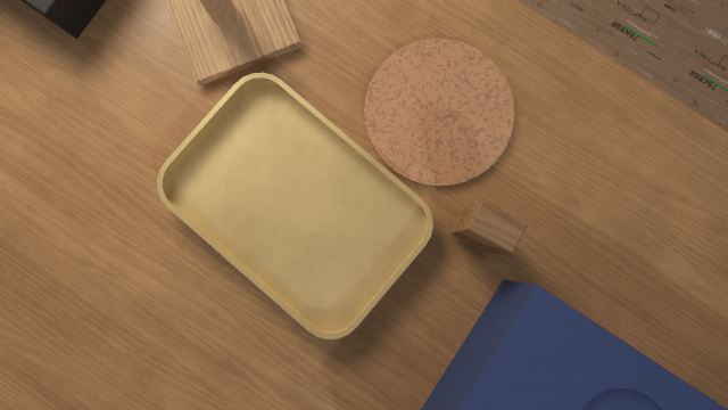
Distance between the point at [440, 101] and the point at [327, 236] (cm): 12.1
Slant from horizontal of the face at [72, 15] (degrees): 90
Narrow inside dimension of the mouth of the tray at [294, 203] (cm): 10.6
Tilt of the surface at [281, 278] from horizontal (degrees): 0
